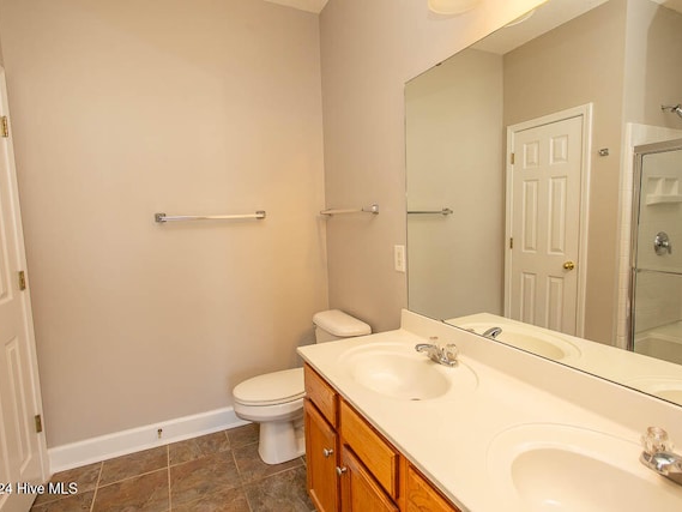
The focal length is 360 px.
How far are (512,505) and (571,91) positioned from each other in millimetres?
1058

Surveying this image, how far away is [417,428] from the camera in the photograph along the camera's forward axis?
90 cm

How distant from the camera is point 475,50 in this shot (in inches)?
50.3

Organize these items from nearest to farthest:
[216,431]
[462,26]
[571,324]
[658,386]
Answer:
[658,386]
[571,324]
[462,26]
[216,431]

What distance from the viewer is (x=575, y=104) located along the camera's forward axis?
1.00 m

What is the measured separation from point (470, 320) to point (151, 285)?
1817 millimetres

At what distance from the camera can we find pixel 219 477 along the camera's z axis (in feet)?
6.36

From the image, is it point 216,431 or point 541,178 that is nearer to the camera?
point 541,178

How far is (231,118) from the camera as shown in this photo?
2282mm

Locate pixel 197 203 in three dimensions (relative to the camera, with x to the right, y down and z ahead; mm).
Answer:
(-887, -326, 2233)

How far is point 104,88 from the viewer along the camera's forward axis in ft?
6.57

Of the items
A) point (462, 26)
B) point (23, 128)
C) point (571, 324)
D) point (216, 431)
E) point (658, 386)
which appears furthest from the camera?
point (216, 431)

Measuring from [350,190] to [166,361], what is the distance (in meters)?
1.55

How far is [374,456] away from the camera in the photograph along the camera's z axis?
1.00 meters

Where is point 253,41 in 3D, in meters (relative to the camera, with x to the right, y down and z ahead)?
(-0.56, -1.37, 2.30)

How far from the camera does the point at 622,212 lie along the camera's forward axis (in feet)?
3.00

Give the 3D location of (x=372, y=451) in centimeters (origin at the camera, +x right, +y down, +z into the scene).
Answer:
(9, 55, 101)

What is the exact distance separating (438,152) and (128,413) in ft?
7.47

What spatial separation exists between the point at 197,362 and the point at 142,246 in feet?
2.62

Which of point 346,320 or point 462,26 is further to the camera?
point 346,320

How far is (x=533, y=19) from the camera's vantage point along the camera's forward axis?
109 centimetres

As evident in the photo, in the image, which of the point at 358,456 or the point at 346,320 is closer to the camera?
the point at 358,456

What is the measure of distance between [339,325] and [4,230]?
1683mm
